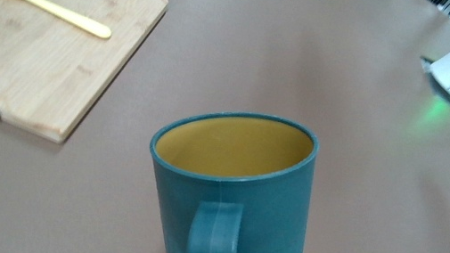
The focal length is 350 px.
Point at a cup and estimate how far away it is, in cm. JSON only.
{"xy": [248, 226], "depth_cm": 13.9}
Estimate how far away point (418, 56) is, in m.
0.98
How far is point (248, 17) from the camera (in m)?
0.68
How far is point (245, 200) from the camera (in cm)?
13.4
